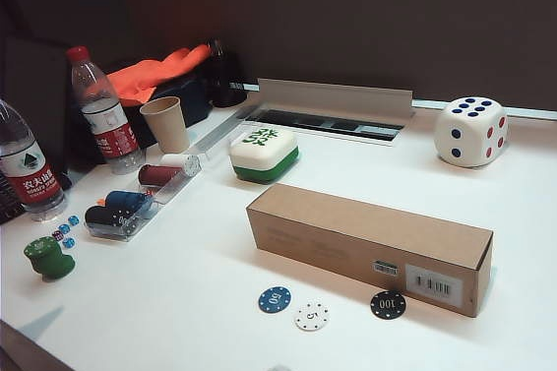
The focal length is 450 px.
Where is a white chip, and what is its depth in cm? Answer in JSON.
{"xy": [311, 316], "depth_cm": 49.5}
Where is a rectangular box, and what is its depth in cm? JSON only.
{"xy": [369, 244], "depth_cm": 48.5}
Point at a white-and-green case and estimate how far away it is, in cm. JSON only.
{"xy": [264, 154], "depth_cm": 70.3}
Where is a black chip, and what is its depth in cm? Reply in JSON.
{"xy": [387, 306], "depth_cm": 48.9}
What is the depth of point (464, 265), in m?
0.433
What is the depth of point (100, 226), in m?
0.664
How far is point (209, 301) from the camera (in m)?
0.539
